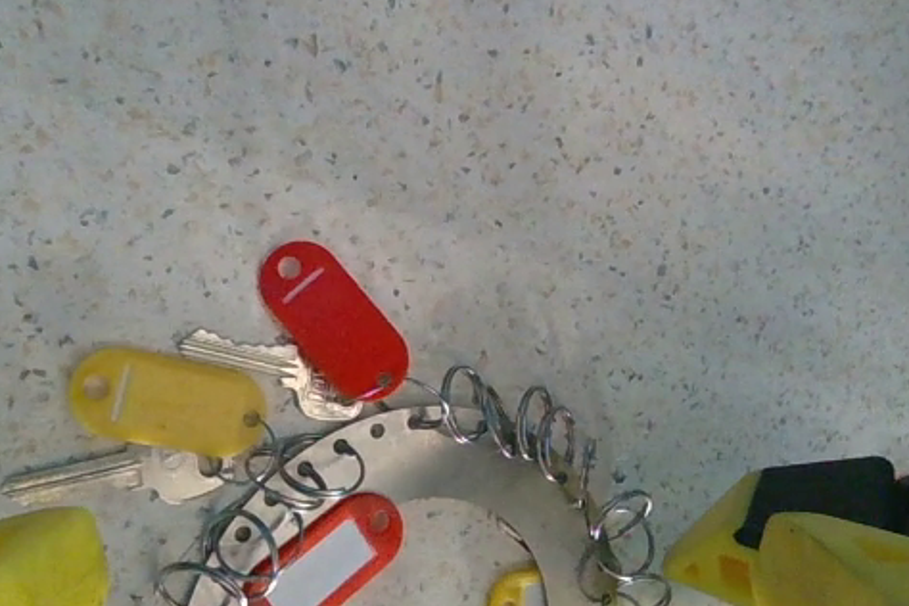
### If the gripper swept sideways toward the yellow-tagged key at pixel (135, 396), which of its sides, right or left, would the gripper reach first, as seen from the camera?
right

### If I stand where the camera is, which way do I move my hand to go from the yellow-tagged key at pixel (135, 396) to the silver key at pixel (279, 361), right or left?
right

